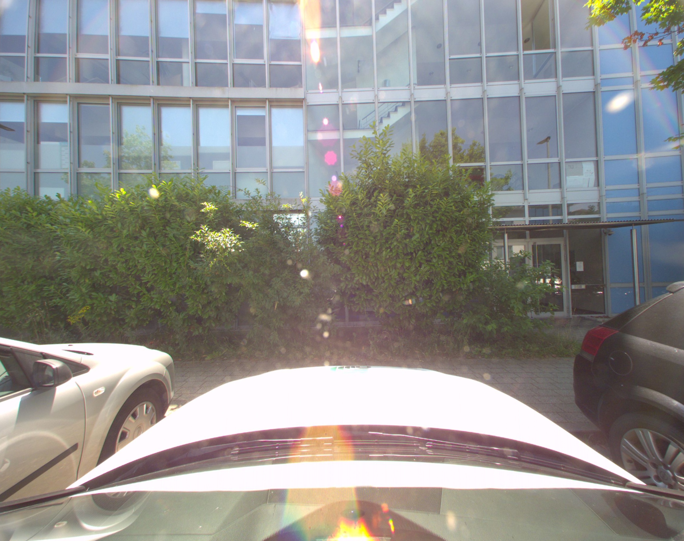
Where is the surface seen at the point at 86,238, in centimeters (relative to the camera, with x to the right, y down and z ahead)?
(-422, -48, 415)

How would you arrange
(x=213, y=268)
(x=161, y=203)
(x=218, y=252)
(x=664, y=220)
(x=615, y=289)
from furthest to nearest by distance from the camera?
(x=615, y=289)
(x=664, y=220)
(x=161, y=203)
(x=218, y=252)
(x=213, y=268)

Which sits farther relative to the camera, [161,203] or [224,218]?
[224,218]

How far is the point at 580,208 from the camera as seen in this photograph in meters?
9.09

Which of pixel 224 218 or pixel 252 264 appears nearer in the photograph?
pixel 252 264

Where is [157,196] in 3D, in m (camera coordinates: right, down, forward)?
(-3.12, -1.18, 4.22)

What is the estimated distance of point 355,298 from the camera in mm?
4606

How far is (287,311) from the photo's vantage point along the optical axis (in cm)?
442

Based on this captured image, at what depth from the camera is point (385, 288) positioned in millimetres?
4385

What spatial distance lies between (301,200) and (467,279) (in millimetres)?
2942

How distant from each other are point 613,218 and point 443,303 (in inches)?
317

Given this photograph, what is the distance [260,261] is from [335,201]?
1881 millimetres

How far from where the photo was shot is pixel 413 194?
13.2ft

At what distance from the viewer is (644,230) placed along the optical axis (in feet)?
26.9

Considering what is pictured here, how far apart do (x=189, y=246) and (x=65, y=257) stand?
2.81 m

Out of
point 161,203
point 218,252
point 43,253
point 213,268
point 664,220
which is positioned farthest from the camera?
point 664,220

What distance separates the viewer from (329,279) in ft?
15.0

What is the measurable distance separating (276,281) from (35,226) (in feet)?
16.0

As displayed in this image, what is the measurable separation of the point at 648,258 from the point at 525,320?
7.87 m

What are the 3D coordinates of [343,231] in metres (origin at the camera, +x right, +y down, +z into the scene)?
(-0.07, -0.66, 4.56)

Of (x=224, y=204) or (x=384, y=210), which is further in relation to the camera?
(x=224, y=204)

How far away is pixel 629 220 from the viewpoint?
22.0 ft

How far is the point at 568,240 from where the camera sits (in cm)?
828
